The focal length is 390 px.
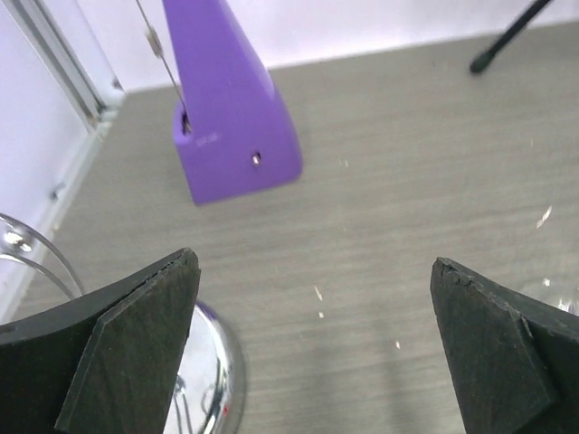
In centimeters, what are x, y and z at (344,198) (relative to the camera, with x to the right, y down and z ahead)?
(4.9, -1.6, 34.5)

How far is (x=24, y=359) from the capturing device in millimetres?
66

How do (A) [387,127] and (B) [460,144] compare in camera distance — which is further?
(A) [387,127]

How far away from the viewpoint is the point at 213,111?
0.323 meters

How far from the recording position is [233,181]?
1.190 ft

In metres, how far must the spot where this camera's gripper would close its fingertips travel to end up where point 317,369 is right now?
0.124

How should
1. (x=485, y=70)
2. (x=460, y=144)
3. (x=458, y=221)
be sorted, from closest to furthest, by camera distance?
1. (x=458, y=221)
2. (x=460, y=144)
3. (x=485, y=70)

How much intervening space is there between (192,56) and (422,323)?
252mm

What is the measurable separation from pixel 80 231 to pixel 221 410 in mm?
239

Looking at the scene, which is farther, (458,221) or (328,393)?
(458,221)

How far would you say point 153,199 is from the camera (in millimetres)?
395

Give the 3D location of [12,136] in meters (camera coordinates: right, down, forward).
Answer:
(-0.308, -0.089, 0.462)

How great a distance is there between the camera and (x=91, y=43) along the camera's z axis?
544 millimetres

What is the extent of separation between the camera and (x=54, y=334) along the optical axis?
7.6 cm

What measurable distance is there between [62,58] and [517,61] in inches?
22.83

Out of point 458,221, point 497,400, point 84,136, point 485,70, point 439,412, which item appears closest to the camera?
point 497,400

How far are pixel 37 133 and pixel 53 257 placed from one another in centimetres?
21.4

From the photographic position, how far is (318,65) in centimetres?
52.9

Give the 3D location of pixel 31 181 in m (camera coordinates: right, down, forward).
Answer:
(-0.298, -0.041, 0.479)

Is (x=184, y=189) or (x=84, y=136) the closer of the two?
(x=184, y=189)

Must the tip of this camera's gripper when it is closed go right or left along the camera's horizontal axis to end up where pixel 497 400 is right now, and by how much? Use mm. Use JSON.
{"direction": "right", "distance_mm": 41}

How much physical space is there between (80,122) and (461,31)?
21.79 inches

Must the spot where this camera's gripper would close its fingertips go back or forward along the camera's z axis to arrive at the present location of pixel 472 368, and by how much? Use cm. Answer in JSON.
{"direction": "back", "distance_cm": 4.3}

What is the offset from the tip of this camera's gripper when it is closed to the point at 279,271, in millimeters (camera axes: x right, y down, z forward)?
(-17, 24, 155)

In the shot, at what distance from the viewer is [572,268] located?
25.3 centimetres

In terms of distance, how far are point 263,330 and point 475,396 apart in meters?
0.183

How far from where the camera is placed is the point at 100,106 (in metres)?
0.596
